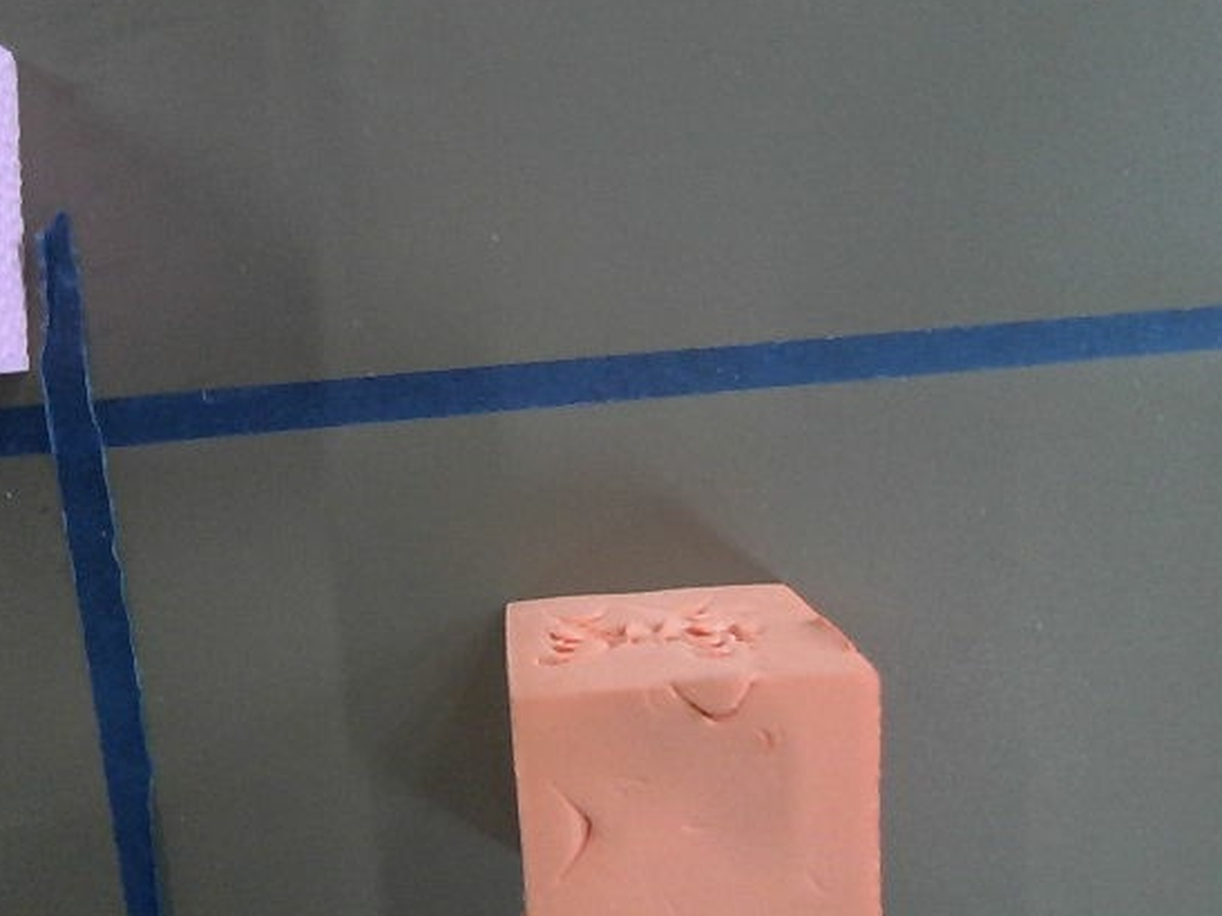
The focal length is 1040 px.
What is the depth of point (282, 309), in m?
0.208
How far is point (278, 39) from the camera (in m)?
0.201
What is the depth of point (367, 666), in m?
0.220
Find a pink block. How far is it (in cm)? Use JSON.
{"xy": [700, 722], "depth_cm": 16.8}
